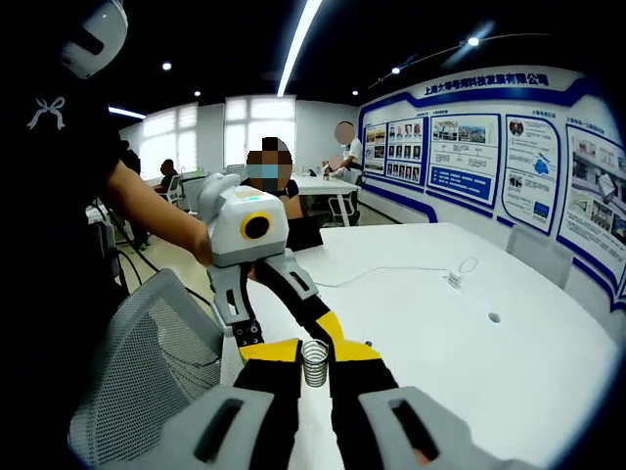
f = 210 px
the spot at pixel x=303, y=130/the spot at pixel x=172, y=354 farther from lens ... The spot at pixel x=303, y=130
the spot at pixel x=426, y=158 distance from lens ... 251 cm
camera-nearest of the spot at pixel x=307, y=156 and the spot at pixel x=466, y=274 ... The spot at pixel x=466, y=274
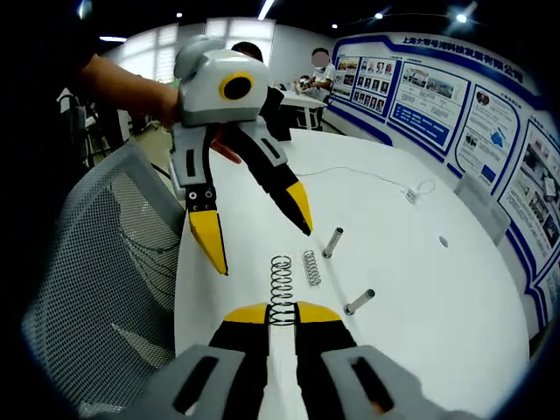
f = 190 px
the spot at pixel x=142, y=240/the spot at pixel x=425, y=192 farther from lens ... The spot at pixel x=425, y=192
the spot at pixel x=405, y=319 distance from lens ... 20 cm
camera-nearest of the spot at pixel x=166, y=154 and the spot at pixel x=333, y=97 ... The spot at pixel x=166, y=154
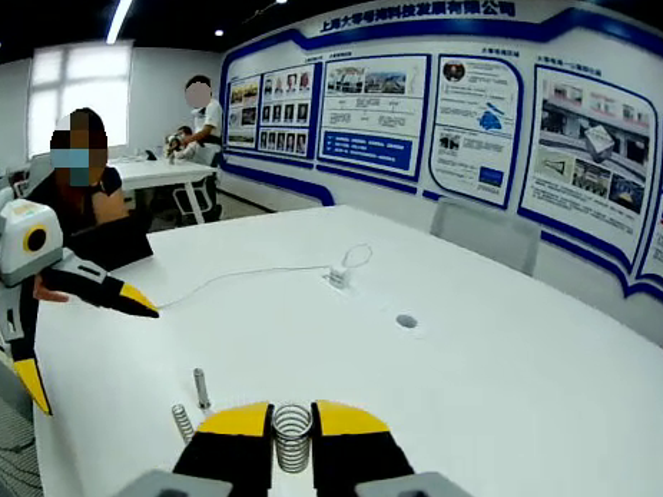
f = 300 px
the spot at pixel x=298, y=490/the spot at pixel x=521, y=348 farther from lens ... The spot at pixel x=521, y=348
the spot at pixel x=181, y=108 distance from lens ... 388 cm
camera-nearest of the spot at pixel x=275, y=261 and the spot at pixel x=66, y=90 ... The spot at pixel x=275, y=261
